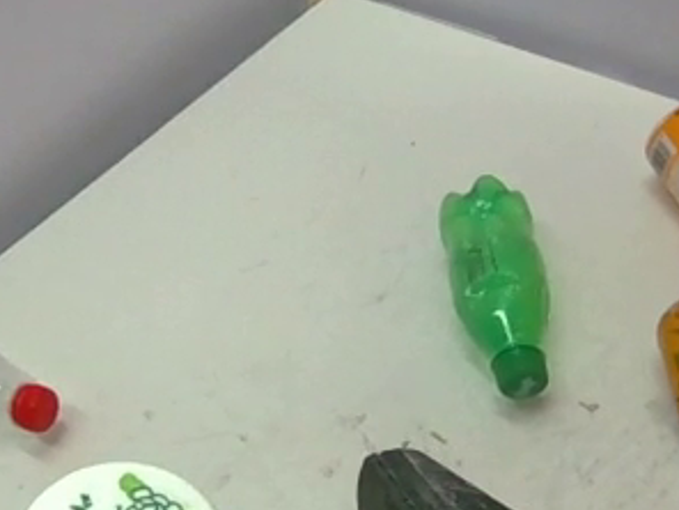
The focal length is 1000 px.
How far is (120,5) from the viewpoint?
0.85m

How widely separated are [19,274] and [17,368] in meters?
0.13

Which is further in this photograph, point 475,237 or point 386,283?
point 386,283

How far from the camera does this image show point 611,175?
771 millimetres

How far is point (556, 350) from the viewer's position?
66.5cm

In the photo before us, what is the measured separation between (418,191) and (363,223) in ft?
0.17

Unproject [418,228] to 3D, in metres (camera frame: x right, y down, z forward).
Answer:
(0.055, -0.018, 0.759)

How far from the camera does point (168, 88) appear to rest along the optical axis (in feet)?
3.08

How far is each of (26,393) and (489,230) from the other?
32.0 cm

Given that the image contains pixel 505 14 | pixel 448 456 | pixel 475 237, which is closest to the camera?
pixel 448 456

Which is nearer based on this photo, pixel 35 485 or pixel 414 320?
pixel 35 485

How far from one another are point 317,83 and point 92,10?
0.671ft

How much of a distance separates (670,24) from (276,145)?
0.31 metres

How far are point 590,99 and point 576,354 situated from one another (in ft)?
0.83

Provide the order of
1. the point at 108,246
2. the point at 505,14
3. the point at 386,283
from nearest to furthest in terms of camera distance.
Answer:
1. the point at 386,283
2. the point at 108,246
3. the point at 505,14

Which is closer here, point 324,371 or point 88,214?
point 324,371

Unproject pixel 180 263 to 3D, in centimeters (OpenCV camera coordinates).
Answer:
(-12.4, 0.6, 76.4)

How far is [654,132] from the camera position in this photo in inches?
28.58

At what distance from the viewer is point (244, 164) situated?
0.84m

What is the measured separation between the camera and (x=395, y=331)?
0.69 m

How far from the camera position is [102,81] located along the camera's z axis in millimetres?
871

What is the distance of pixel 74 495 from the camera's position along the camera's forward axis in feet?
0.39

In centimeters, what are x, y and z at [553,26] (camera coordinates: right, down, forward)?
(17.0, -18.4, 87.0)
